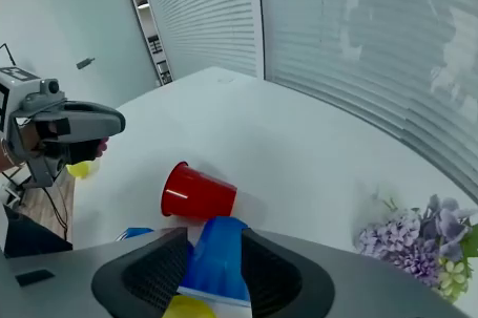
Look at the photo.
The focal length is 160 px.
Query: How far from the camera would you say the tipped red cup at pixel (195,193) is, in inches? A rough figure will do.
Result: 7
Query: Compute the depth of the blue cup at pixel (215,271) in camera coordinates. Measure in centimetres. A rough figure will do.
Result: 11
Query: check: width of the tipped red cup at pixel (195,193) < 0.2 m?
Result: Yep
